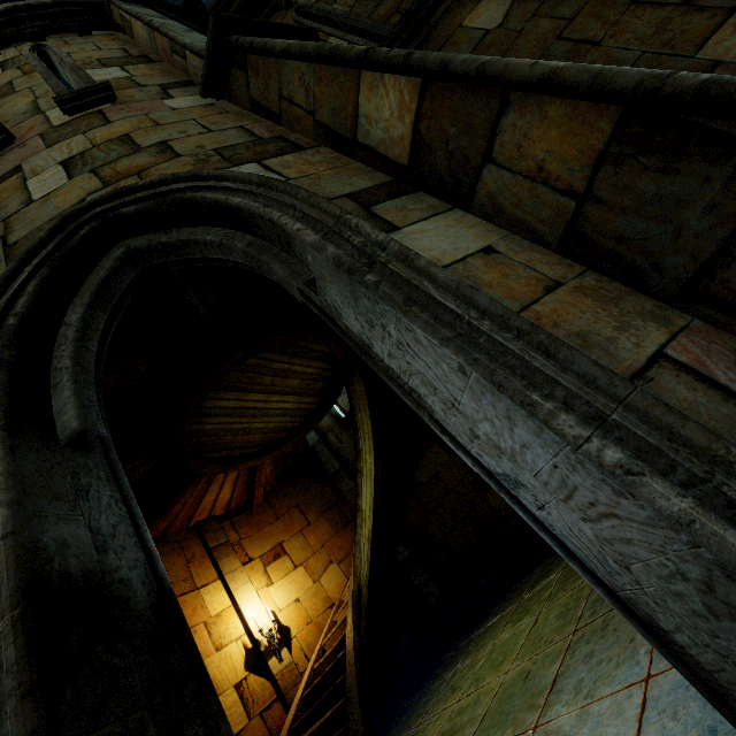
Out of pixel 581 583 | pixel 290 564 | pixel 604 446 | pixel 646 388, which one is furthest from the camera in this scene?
pixel 290 564

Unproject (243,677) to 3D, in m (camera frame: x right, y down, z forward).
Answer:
(-2.41, 5.97, 7.09)

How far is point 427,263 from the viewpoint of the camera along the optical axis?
5.02 feet

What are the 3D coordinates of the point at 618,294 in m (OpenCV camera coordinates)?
(1.08, -0.32, 1.59)

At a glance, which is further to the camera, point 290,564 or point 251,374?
point 290,564

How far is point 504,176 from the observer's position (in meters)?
1.85

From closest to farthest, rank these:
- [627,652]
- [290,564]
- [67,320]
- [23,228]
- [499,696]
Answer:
[67,320] < [23,228] < [627,652] < [499,696] < [290,564]

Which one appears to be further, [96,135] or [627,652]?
[96,135]

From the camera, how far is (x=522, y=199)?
6.00 feet

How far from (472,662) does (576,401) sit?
6.47 metres

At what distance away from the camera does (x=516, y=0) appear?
13.3 feet

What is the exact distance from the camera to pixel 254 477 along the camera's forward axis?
8688 millimetres

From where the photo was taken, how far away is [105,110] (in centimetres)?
353

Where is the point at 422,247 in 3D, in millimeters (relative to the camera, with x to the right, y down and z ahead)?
(271, -597, 1828)

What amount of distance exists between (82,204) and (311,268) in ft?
5.01

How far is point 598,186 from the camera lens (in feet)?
5.11

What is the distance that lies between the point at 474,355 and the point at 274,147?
251 cm

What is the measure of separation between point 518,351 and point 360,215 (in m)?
1.25

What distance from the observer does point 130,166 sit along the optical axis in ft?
8.81

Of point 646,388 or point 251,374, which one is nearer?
point 646,388

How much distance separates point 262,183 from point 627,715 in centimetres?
379

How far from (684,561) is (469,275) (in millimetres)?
1232

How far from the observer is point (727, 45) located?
2.86 metres
